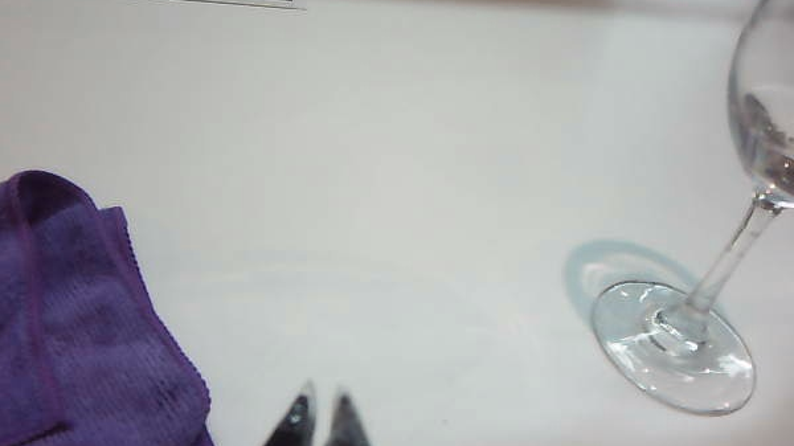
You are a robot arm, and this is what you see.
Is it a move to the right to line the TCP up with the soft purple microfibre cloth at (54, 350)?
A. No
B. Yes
A.
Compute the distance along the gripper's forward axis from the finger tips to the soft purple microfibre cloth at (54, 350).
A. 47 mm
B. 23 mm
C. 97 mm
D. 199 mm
C.
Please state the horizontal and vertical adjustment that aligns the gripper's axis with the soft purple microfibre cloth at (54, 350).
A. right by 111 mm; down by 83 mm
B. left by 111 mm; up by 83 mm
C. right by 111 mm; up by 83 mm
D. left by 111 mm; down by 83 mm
D.
